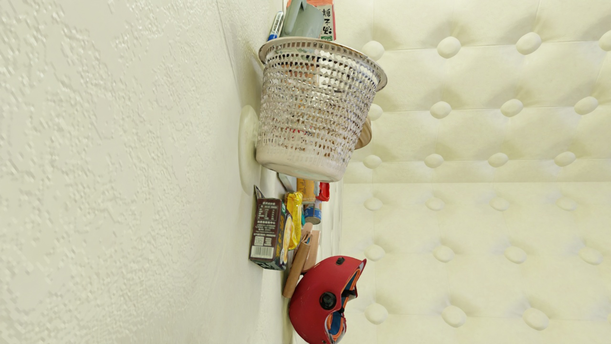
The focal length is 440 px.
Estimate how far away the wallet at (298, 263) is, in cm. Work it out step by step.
Edge pixels: (311, 228), (284, 297)
Actual size: about 16.9 cm
Size in pixels = sqrt((311 - 284)^2 + (297 - 228)^2) = 74 px
Distance = focal length * actual size / size in pixels = 440 * 16.9 / 74 = 100.5 cm
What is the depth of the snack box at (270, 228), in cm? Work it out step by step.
Edge pixels: (273, 198), (268, 269)
Actual size: about 12.3 cm
Size in pixels = sqrt((273 - 268)^2 + (269 - 198)^2) = 71 px
Distance = focal length * actual size / size in pixels = 440 * 12.3 / 71 = 76.2 cm
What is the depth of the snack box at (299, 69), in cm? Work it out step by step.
Edge pixels: (280, 65), (318, 65)
Actual size: about 9.0 cm
Size in pixels = 318 - 280 = 38 px
Distance = focal length * actual size / size in pixels = 440 * 9.0 / 38 = 104.2 cm
